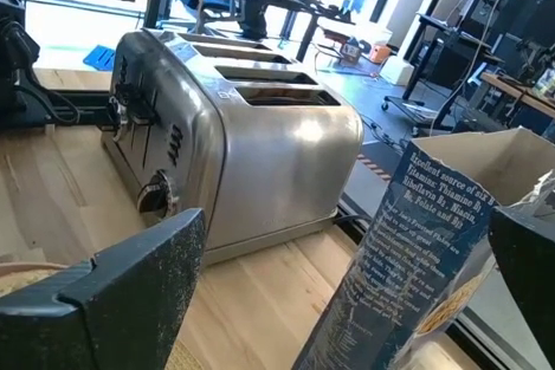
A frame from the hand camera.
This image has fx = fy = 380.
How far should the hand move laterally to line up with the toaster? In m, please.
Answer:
Relative to the jaws, the side-to-side position of the toaster is 0.089 m to the left.
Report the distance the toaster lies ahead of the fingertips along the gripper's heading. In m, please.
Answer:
Depth-wise, along the approach, the toaster lies in front of the fingers by 0.250 m.
